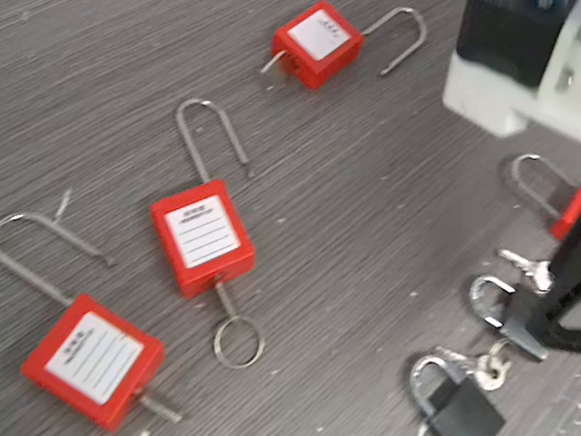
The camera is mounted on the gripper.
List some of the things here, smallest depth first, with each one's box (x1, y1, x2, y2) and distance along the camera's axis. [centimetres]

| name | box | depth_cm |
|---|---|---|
| red padlock | [151, 99, 264, 369] | 30.1 |
| small metal key | [431, 339, 510, 392] | 32.7 |
| red padlock | [262, 2, 427, 90] | 37.8 |

